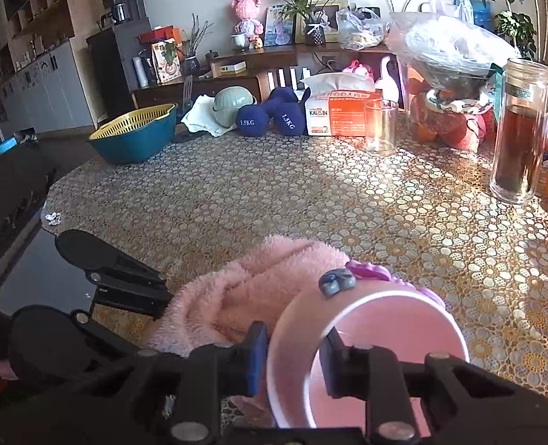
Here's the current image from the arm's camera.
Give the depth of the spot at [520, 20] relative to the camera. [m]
1.185 m

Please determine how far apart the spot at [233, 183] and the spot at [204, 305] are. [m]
0.336 m

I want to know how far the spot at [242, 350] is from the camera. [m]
0.094 m

